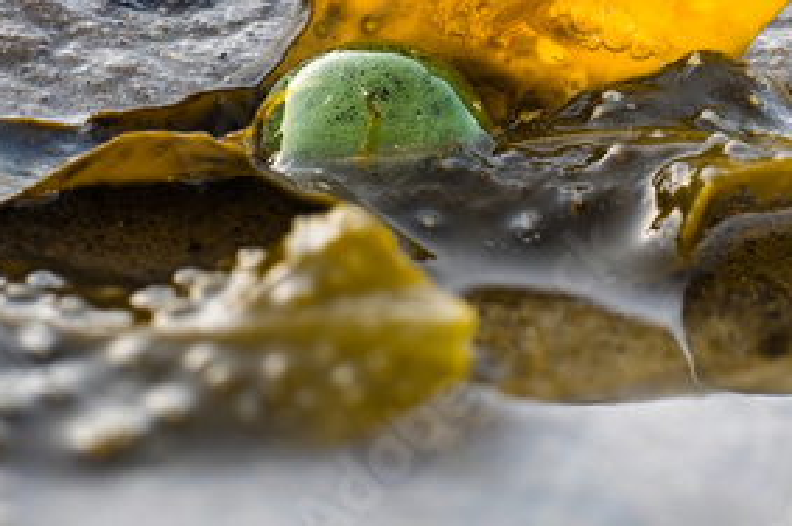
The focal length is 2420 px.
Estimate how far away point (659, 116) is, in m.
0.166
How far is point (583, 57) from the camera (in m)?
0.169
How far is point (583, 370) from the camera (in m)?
0.145
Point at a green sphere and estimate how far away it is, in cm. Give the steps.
Location: (370, 110)
Edges: (258, 116), (479, 104)
Size in pixels = √((479 − 258)² + (116 − 104)²) = 221 px
True size ≈ 1.5 cm
Depth = focal length × true size ÷ size in pixels = 2420 × 1.5 ÷ 221 = 16.4 cm
